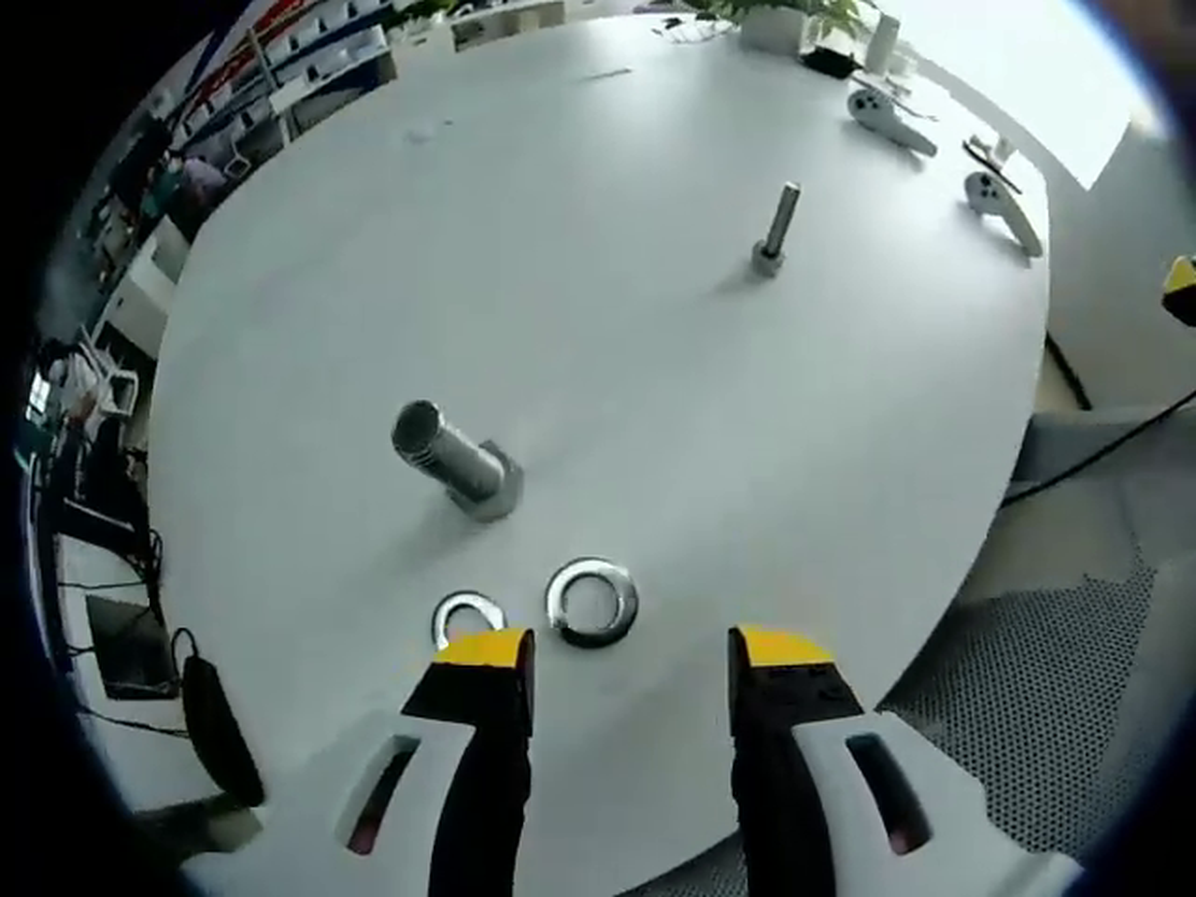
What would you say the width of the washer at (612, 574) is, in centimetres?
The washer at (612, 574): about 3.6 cm.
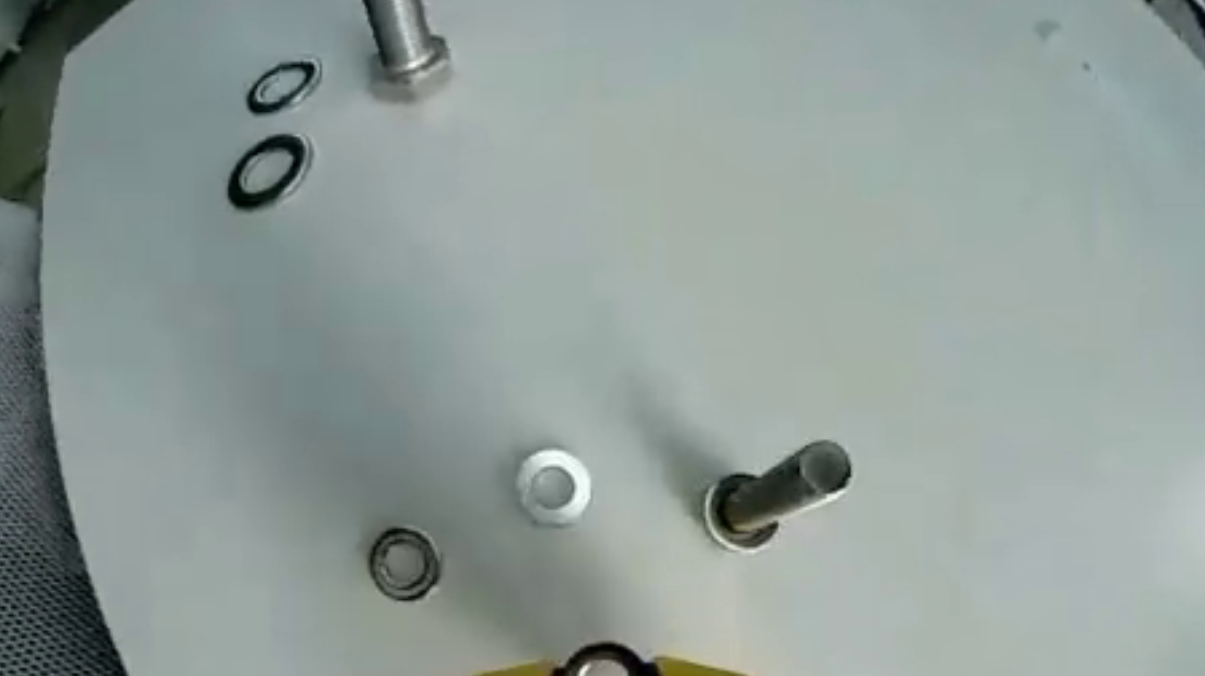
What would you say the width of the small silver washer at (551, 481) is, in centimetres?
The small silver washer at (551, 481): about 1.8 cm.
